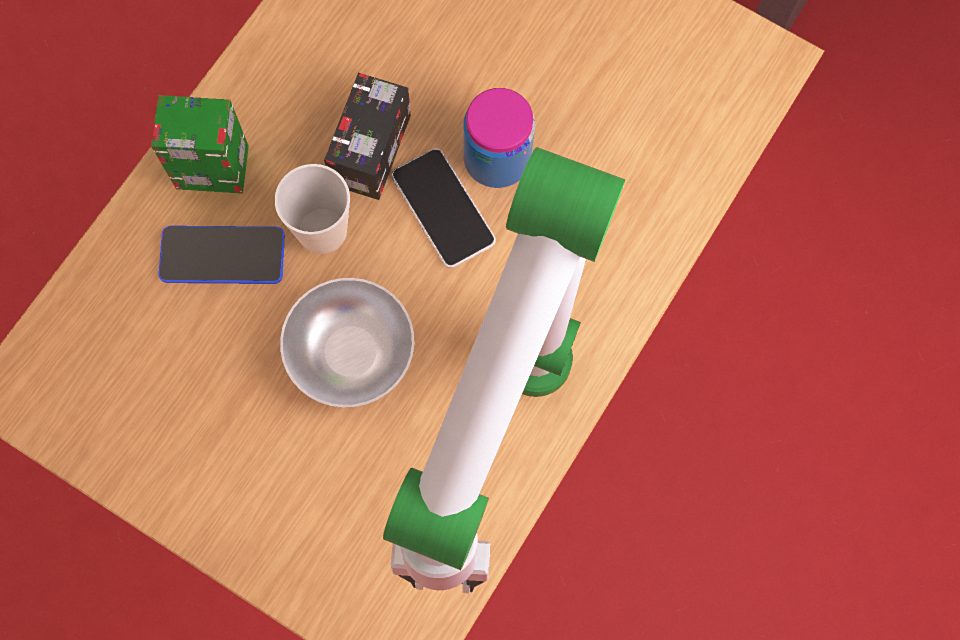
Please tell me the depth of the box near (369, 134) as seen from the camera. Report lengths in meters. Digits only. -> 1.53
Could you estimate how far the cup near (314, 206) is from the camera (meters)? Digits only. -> 1.57
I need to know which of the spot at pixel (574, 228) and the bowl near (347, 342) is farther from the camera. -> bowl near (347, 342)
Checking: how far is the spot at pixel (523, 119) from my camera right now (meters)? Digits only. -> 1.49
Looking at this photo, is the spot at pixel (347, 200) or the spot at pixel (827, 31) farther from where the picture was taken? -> spot at pixel (827, 31)
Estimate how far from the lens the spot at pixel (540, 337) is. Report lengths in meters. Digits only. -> 0.98
